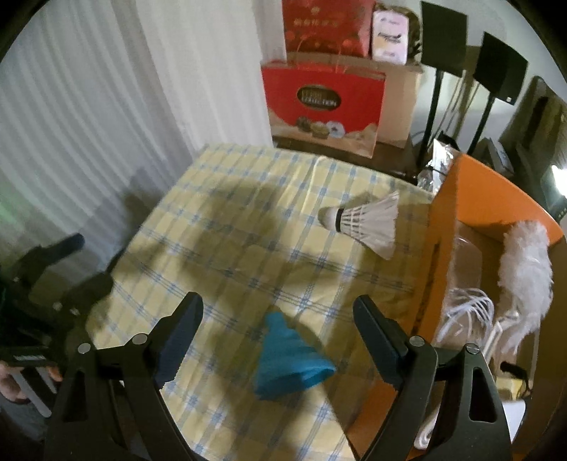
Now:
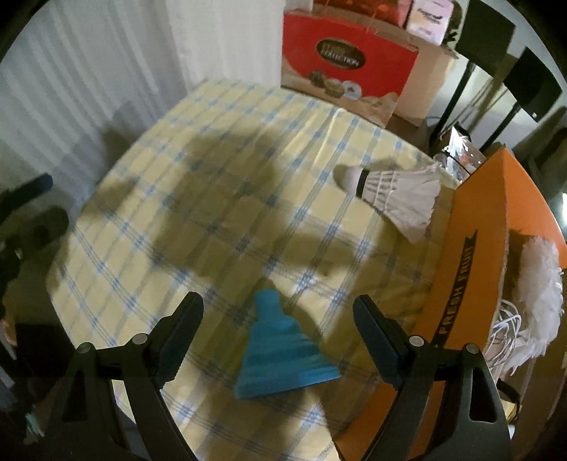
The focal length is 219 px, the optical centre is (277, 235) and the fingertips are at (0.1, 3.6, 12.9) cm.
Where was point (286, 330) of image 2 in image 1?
[289, 337]
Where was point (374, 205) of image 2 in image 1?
[352, 235]
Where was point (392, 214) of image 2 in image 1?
[366, 240]
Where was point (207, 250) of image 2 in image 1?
[227, 289]
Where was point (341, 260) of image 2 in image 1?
[330, 284]
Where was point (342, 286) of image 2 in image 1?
[334, 303]
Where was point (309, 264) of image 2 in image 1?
[305, 290]
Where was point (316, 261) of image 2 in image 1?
[311, 287]
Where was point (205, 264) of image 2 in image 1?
[226, 300]
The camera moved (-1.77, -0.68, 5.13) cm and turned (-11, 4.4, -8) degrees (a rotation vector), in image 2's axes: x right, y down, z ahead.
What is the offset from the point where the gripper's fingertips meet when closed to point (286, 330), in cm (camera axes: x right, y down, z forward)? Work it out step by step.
Same point in image 1: (289, 337)
Lens distortion: too large to triangulate
Depth by eye ≈ 11.7 cm
Right of the camera ≈ 0.5 cm
Down from the camera ≈ 5.4 cm
Offset = (right, down, depth) - fingertips = (0.5, 5.4, 11.7) - (0.1, 3.6, 12.9) = (0.4, 1.8, -1.2) cm
Between the fingers? maybe
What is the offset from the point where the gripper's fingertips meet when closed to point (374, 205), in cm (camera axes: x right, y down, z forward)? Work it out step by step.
Same point in image 1: (352, 235)
Lens distortion: too large to triangulate
Depth by eye ≈ 16.5 cm
Right of the camera ≈ 7.9 cm
Down from the camera ≈ -2.5 cm
Offset = (right, down, depth) - fingertips = (7.9, -2.5, 16.5) - (0.1, 3.6, 12.9) = (7.8, -6.1, 3.6) cm
Between the fingers? no
